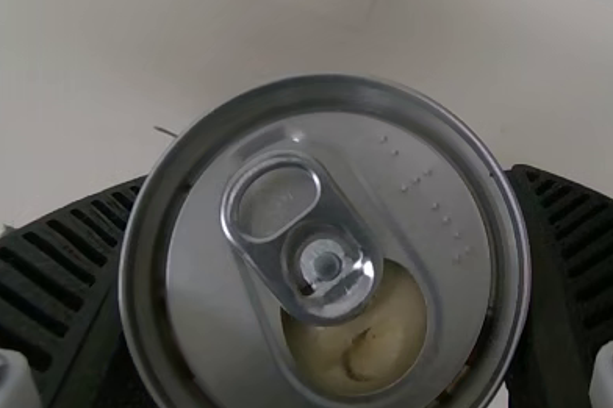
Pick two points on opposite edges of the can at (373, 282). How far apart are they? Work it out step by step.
Real size: about 5.5 cm
Edge pixels: (121, 282), (529, 282)
Apparent size = 529 - 121 = 408 px
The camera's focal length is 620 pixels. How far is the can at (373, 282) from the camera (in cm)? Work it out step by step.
Depth = focal length * real size / apparent size = 620 * 5.5 / 408 = 8.4 cm
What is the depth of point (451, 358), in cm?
8.3
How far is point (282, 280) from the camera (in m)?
0.082
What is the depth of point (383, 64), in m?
0.258
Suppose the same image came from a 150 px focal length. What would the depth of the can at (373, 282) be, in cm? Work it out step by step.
Depth = focal length * real size / apparent size = 150 * 5.5 / 408 = 2.0 cm
